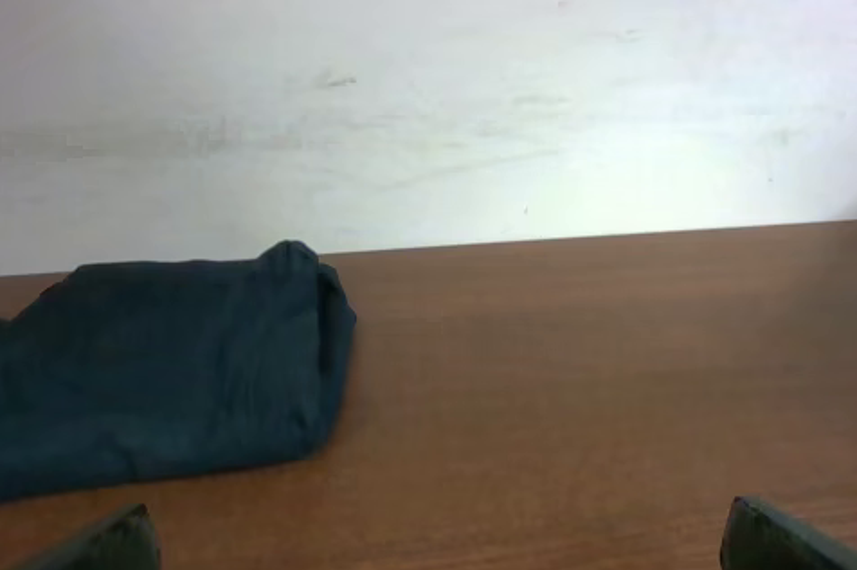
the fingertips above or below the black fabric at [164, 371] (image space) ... Below.
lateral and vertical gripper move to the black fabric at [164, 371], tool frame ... Left by 17.9 cm, down by 11.9 cm.
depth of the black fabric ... 37.4 cm.
